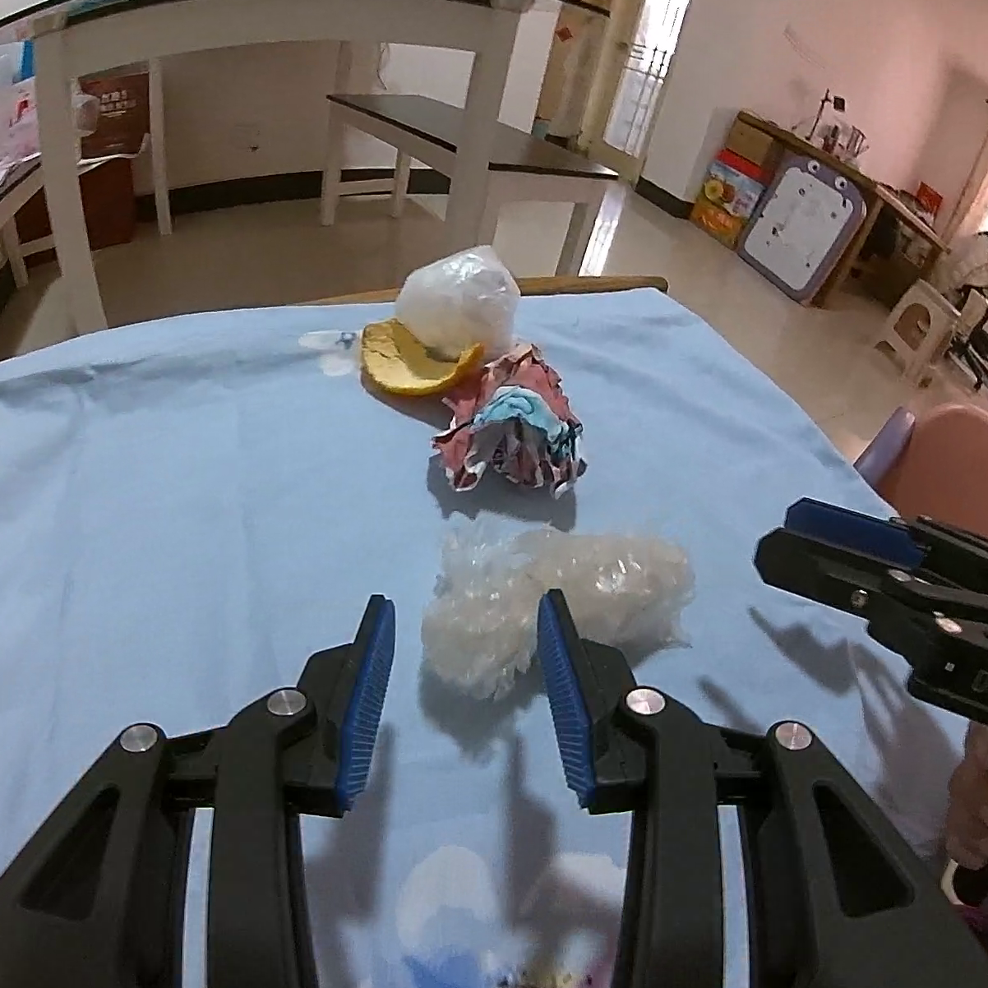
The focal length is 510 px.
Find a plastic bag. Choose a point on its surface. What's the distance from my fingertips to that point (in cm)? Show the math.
Where the fingertips would meet: pixel (464, 609), depth: about 13.1 cm
Plastic bag: pixel (461, 300), depth: about 23.5 cm
Forward = object depth - fingertip depth = 23.5 - 13.1 = 10.4 cm
Right of the fingertips: about -0.2 cm
Down from the fingertips: about -12.0 cm
Straight-line distance = sqrt(forward^2 + right^2 + down^2) = sqrt(10.4^2 + (-0.2)^2 + (-12.0)^2) = 15.9 cm
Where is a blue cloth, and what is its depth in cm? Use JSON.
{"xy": [182, 504], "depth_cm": 18.8}
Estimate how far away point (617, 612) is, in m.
0.16
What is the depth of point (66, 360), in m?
0.20
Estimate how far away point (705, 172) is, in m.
2.15
